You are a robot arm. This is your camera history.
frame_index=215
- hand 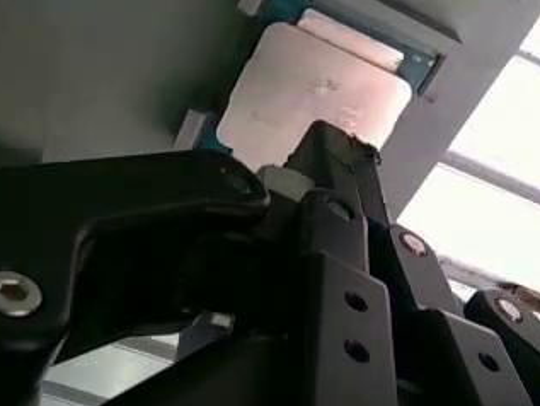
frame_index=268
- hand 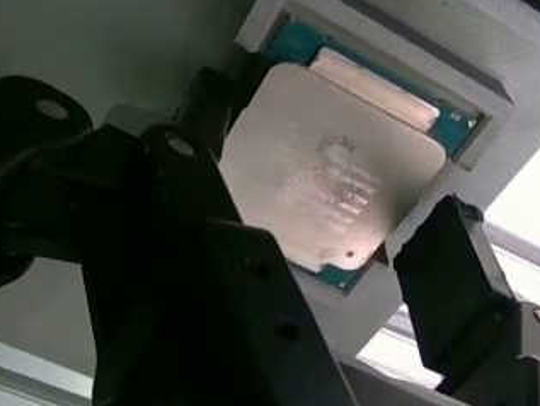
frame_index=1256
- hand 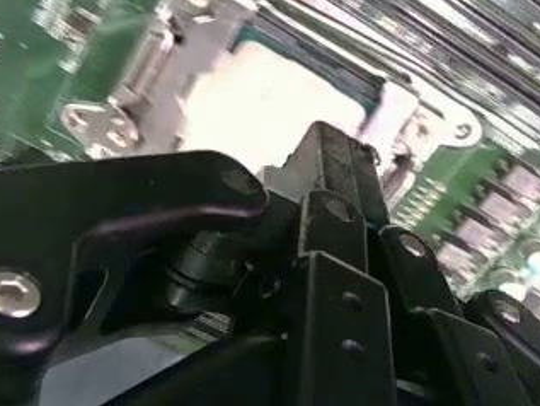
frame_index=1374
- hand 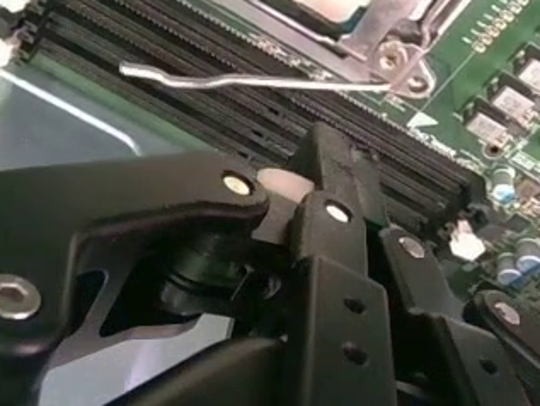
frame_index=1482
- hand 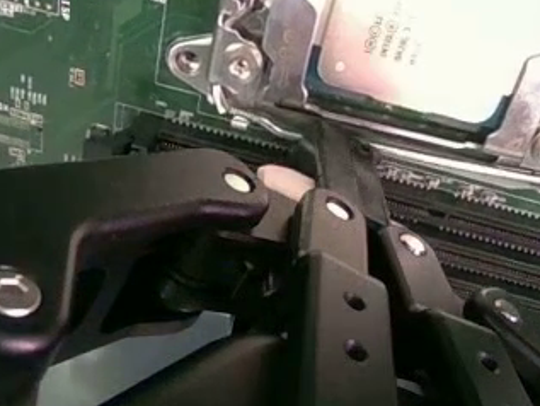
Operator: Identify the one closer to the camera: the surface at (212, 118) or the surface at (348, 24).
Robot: surface at (348, 24)
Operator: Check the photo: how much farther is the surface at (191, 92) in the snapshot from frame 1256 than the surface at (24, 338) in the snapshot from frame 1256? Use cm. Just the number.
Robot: 11.6
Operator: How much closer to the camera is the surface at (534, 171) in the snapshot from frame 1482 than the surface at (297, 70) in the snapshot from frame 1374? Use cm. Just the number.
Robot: 4.3
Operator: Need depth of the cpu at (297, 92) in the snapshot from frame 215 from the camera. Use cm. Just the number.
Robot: 17.7
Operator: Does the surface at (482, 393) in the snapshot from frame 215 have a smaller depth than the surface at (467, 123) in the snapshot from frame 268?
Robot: yes
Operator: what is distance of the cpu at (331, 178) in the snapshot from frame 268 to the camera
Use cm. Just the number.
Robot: 14.5
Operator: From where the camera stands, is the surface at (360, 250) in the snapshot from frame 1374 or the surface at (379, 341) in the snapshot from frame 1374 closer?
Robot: surface at (379, 341) in the snapshot from frame 1374
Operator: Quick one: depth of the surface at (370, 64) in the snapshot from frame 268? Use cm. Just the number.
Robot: 13.5
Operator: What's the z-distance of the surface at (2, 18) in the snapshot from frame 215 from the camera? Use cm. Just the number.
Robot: 18.2
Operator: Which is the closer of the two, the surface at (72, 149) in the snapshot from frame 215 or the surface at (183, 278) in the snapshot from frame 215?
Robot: surface at (183, 278) in the snapshot from frame 215
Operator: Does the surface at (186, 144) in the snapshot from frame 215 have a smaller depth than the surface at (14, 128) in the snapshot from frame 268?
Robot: no
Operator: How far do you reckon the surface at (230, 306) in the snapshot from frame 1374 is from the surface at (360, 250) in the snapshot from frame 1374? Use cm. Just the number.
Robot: 2.3
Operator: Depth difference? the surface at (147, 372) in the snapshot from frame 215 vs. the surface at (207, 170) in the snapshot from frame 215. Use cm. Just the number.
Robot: 15.4
